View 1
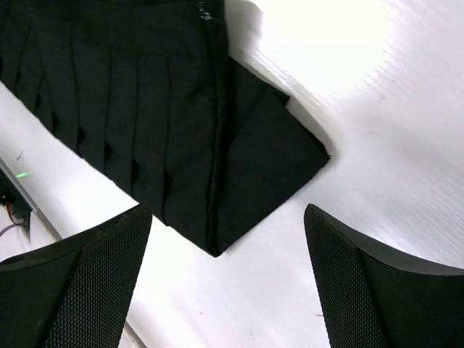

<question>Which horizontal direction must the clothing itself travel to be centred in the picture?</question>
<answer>right</answer>
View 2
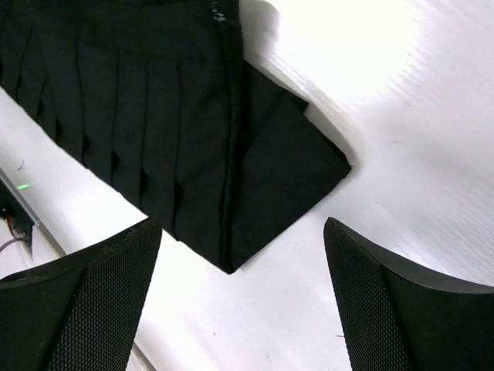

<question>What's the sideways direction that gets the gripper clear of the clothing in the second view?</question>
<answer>right</answer>
